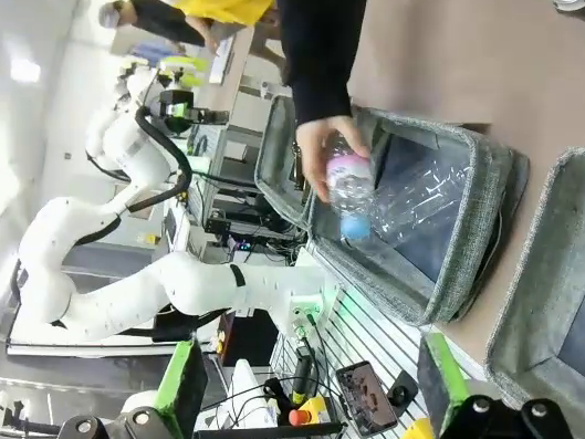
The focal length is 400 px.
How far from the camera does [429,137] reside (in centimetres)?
51.3

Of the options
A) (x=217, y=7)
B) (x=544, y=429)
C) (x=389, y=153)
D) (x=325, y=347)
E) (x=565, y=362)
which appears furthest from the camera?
(x=217, y=7)

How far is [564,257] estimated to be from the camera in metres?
0.321

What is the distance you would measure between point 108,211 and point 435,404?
899mm

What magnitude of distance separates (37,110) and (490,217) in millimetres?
4970

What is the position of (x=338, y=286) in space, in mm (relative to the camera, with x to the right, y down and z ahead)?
(110, 160, 941)

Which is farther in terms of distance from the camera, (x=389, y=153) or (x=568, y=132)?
(x=389, y=153)

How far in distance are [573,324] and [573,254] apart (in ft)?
0.222

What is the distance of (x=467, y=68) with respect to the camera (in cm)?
48.9

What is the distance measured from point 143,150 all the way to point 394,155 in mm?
556

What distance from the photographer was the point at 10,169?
3572 millimetres

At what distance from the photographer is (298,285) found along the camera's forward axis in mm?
984

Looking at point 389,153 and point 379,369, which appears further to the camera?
point 379,369

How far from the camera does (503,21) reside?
432mm

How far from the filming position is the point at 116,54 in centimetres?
496.3

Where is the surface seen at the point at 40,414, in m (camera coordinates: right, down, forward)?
(-2.542, 1.897, 3.116)

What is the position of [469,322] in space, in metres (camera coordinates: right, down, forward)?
(0.212, 0.121, 0.439)

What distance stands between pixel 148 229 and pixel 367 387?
127.95 inches

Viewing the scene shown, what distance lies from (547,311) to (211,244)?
7.860 ft

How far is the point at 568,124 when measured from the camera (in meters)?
0.346

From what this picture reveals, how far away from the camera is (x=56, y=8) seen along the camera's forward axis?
371.0cm

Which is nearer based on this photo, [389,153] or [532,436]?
[532,436]

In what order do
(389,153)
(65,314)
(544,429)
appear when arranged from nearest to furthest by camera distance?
(544,429) < (389,153) < (65,314)
